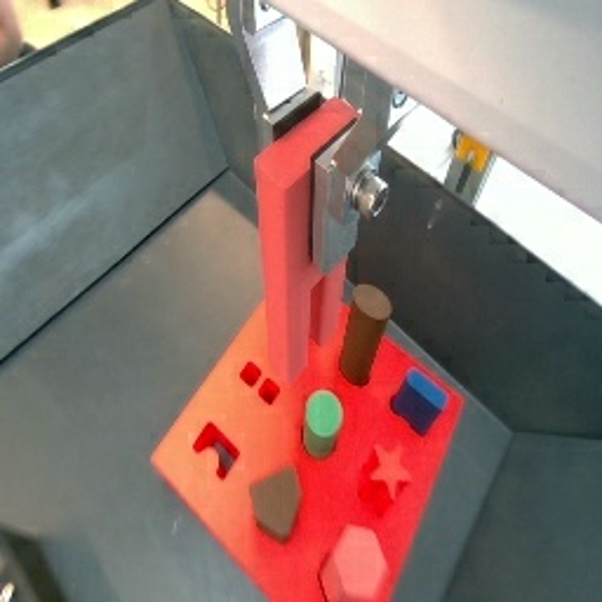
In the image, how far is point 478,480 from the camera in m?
0.403

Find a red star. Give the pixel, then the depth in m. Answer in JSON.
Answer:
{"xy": [389, 471], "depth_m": 0.306}

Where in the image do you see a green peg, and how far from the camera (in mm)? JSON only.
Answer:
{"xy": [323, 422], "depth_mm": 323}

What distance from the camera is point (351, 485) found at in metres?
0.350

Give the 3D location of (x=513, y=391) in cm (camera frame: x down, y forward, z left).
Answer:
(7.6, 40.6, -24.5)

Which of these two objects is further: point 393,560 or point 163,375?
point 163,375

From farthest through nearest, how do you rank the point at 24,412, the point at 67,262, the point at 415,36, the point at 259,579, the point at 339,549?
the point at 67,262, the point at 24,412, the point at 259,579, the point at 339,549, the point at 415,36

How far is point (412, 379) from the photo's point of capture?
0.343 metres

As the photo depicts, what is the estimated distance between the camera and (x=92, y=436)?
413 mm

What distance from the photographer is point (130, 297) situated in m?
0.492

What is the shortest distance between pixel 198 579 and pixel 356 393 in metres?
0.209

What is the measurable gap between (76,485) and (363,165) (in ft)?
1.377

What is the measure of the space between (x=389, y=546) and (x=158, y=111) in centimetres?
50.6

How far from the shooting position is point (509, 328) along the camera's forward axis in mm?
382

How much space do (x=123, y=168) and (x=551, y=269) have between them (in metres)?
0.518

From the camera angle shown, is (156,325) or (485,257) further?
(156,325)

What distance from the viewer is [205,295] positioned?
1.628ft

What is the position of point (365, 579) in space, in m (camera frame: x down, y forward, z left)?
(0.131, 0.228, -0.045)

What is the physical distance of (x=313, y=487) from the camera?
348 mm
